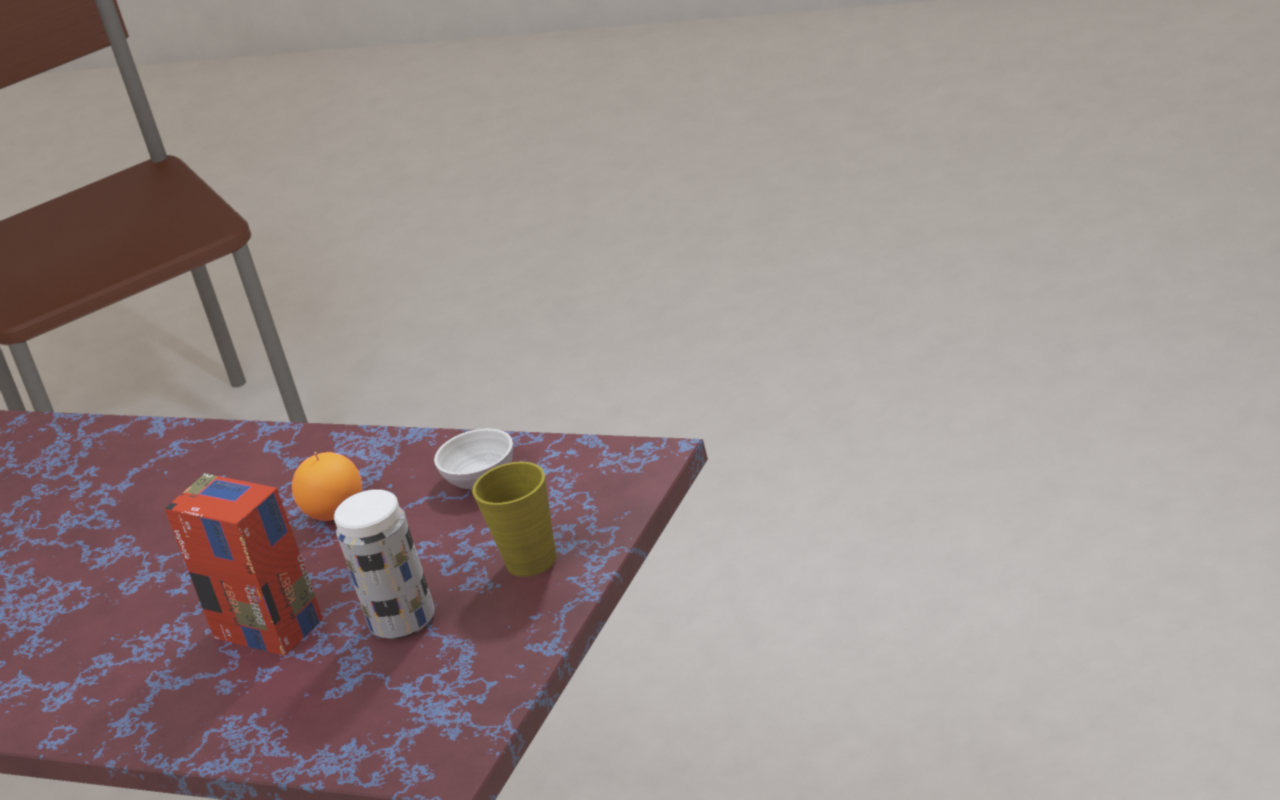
**dist the cup at 518,516 to the jar at 384,564? Report lengths in m.**
around 0.14 m

**What depth does the camera see the point at 217,354 at? Report lengths in m.**
around 4.73 m

**Give me the range from the camera to the box at 244,563. Report lengths in m.**
around 2.52 m

**Find the distance between the point at 273,257 and the camera. Report lengths in m.**
around 5.02 m

